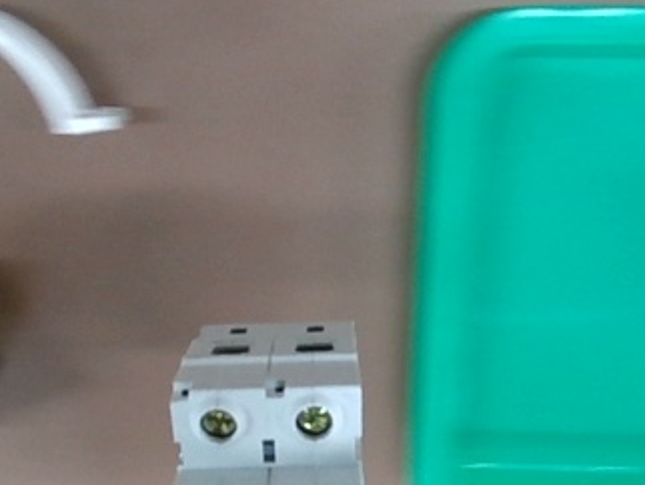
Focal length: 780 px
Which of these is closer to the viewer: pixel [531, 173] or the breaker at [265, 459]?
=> the breaker at [265, 459]
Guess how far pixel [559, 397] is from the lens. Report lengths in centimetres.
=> about 39.3 cm
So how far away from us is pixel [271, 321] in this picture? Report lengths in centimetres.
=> about 38.4 cm
